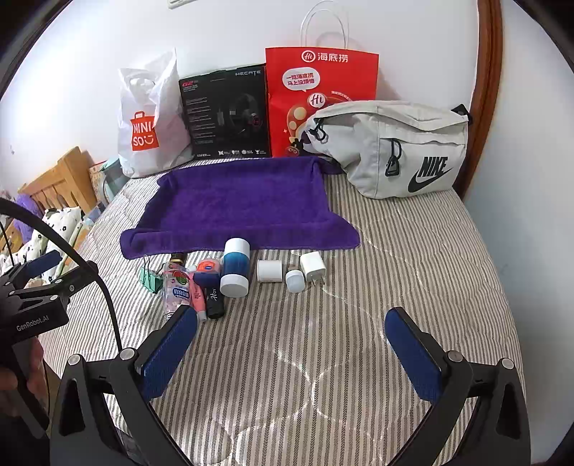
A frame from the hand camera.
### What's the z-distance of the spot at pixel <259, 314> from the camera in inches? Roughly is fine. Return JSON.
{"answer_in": 10}

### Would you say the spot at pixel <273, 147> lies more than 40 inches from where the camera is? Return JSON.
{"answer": false}

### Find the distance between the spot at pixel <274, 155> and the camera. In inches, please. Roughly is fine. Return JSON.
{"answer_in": 20}

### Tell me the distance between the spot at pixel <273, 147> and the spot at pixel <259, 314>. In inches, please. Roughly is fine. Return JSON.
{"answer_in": 15}

